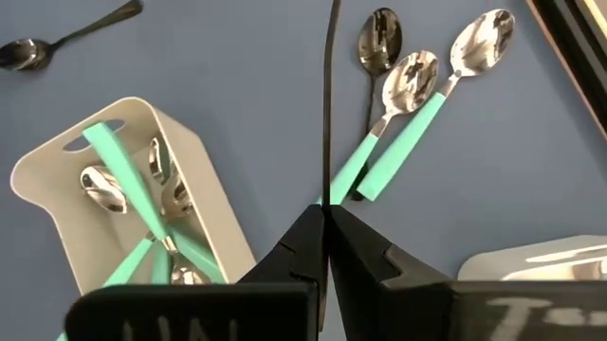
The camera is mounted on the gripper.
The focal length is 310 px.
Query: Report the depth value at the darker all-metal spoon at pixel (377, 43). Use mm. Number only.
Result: 271
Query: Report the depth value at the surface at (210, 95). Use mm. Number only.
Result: 312
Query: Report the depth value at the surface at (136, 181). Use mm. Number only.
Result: 259
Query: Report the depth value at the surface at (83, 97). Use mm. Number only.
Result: 337
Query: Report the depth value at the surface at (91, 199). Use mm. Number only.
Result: 306
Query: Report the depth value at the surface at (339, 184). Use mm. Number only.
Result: 272
